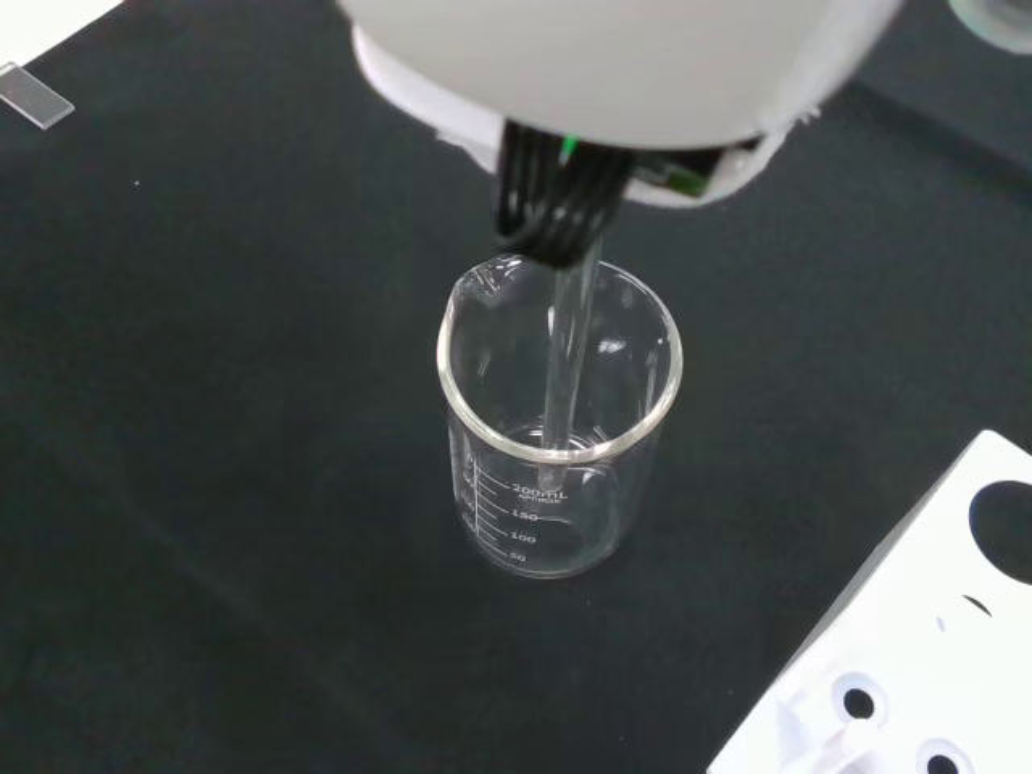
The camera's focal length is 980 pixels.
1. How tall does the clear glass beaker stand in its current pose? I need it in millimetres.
Approximately 98 mm
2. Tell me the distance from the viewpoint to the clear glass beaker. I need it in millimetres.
Approximately 294 mm
